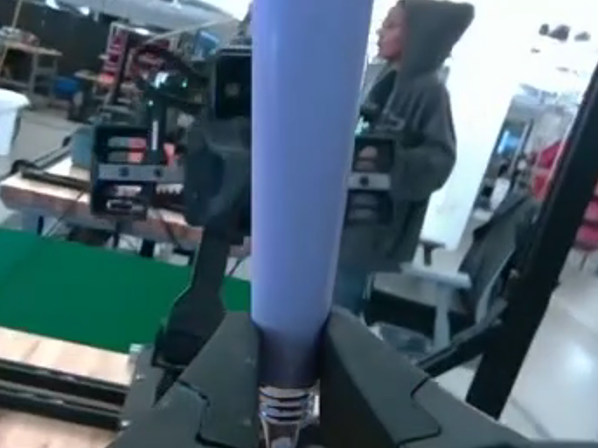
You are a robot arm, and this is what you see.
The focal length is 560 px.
(1) How far would I have to move to get from the point at column 358, row 247 to the lilac handle at column 315, row 131 in a straight line?
A. 6 ft
B. 3 ft
C. 2 ft
D. 11 ft
Solution: A
(2) Depth-wise, the point at column 73, row 351 or the lilac handle at column 315, row 131: which comes first?
A. the lilac handle at column 315, row 131
B. the point at column 73, row 351
Solution: A
(3) Tell me the distance between the camera and the point at column 13, row 233.
A. 5 ft
B. 8 ft
Solution: A
(4) Give the 3D distance separating the point at column 13, row 233 and the point at column 586, row 419.
A. 10 ft
B. 7 ft
Solution: A
(5) Depth to the point at column 586, row 419, please.
A. 6 ft
B. 11 ft
Solution: B
(6) Looking at this photo, what's the depth of the point at column 176, row 270?
A. 2 ft
B. 3 ft
C. 10 ft
D. 5 ft
Solution: D
